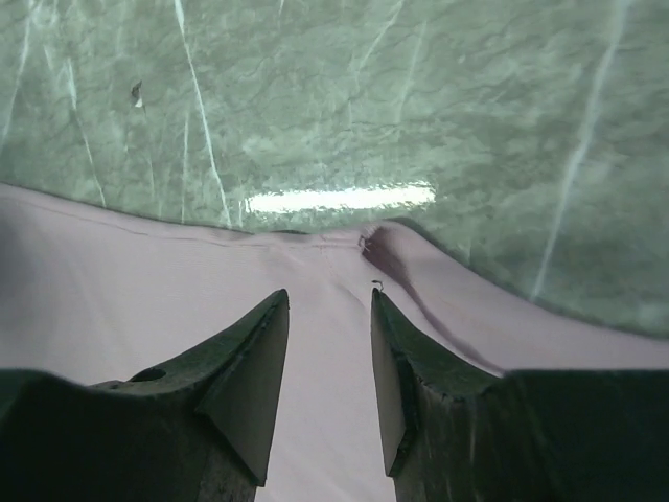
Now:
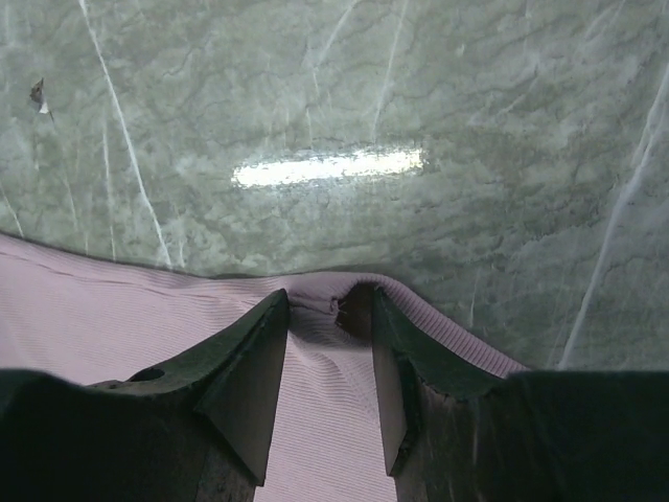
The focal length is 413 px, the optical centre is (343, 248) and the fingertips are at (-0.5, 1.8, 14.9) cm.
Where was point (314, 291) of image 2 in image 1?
[345, 236]
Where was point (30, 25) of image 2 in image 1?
[137, 41]
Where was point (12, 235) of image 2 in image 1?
[95, 206]
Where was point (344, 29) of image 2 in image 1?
[379, 45]
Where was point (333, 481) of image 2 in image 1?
[353, 404]
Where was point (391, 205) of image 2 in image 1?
[409, 171]
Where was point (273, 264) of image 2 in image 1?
[315, 220]
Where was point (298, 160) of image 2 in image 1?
[340, 139]
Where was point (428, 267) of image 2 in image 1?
[436, 217]
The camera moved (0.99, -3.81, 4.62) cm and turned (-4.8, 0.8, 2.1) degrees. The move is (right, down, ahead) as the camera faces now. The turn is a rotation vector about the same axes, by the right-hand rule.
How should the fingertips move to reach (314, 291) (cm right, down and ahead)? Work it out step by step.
Match in image 1: (345, 236)
Lens distortion: small
With the camera's turn undone = (345, 236) rotated by (4.8, -0.8, -2.1) degrees = (338, 201)
Disparity in y = 201 - 291 = -90 px
Pixels from centre = 201 - 248 = -47 px
Depth = (focal length * move down - pixels from centre * move ahead) / disparity = (413 * (-3.81) - (-47) * 4.62) / (-90) = (-1573.53 - (-217.14)) / (-90) = -1356.39 / (-90) = 15.1 cm
Right of the camera = (x - centre x) * depth / focal length = (314 - 343) * 15.1 / 413 = -1.1 cm
Down from the camera = (y - centre y) * depth / focal length = (291 - 248) * 15.1 / 413 = 1.6 cm
From the fingertips = (right, down, depth) - fingertips = (-1.1, 1.6, 15.1) - (-0.5, 1.8, 14.9) = (-0.6, -0.2, 0.2) cm
Would closing now pinch that exact spot? yes
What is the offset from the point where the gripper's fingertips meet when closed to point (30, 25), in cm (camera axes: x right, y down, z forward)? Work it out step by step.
Match in image 1: (137, 41)
Lens distortion: small
With the camera's turn undone = (137, 41) rotated by (4.8, -0.8, -2.1) degrees = (111, 2)
Disparity in x = 111 - 30 = 81 px
Pixels from centre = 111 - 343 = -232 px
Depth = (focal length * move right - pixels from centre * move ahead) / disparity = (413 * 0.99 - (-232) * 4.62) / 81 = (408.87 - (-1071.84)) / 81 = 1480.71 / 81 = 18.3 cm
Right of the camera ≈ -14.0 cm
Down from the camera ≈ -10.0 cm
From the fingertips = (right, down, depth) - fingertips = (-14.0, -10.0, 18.3) - (-0.5, 1.8, 14.9) = (-13.5, -11.8, 3.4) cm
Would closing now pinch that exact spot? no
